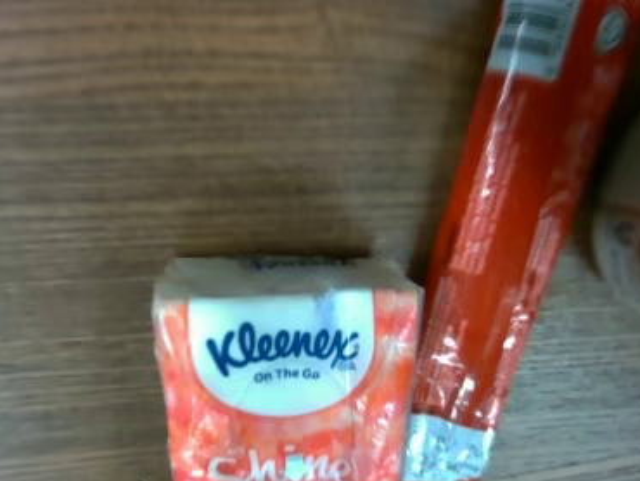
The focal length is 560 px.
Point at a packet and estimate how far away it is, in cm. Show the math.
Pixel: (286, 329)
Endpoints: (169, 422), (406, 417)
Span in pixels = √((406 − 169)² + (422 − 417)²) = 237 px
Physical span ≈ 4.8 cm
Depth = focal length × physical span ÷ span in pixels = 560 × 4.8 ÷ 237 = 11.3 cm
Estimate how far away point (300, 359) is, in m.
0.11
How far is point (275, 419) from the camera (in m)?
0.11
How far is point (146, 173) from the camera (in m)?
0.12
